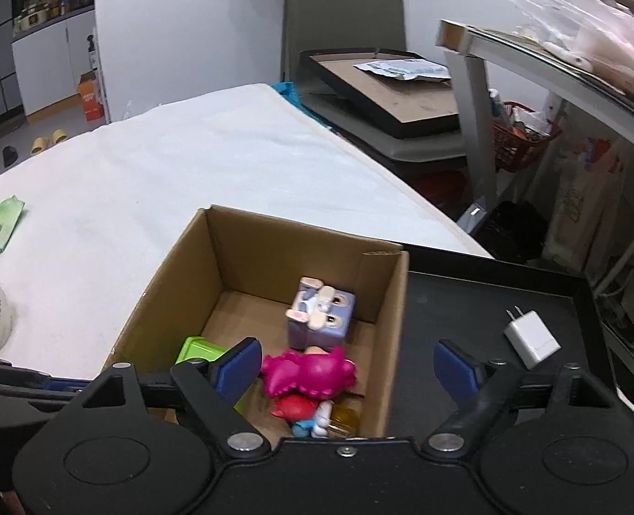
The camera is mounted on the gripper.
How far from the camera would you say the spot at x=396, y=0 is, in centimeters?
79.2 centimeters
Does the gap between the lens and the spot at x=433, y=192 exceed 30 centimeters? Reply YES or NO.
YES
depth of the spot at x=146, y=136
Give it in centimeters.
53.7 centimeters
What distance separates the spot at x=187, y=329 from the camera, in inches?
9.6 inches
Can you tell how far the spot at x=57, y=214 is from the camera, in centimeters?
38.8 centimeters
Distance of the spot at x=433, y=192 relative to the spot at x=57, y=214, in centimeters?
73.2 centimeters
